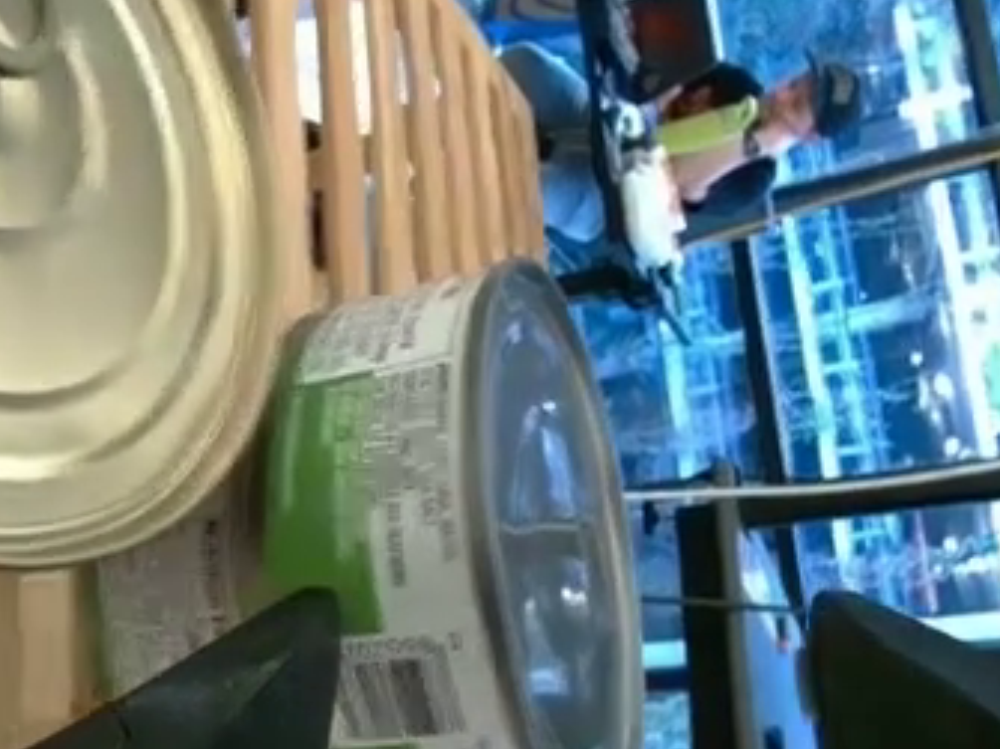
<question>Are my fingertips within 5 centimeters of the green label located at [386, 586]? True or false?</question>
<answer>True.</answer>
